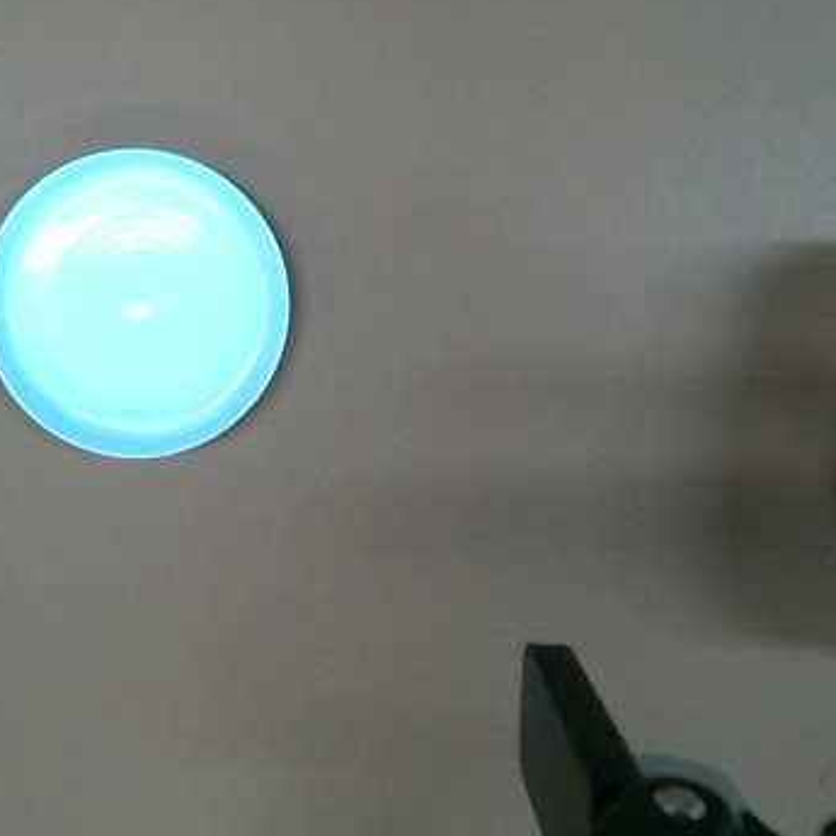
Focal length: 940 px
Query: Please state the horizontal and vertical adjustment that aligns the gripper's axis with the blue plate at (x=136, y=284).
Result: Move the gripper 9.2 cm to the left and 6.1 cm up.
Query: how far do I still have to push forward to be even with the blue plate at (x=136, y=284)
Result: Something like 41.7 cm.
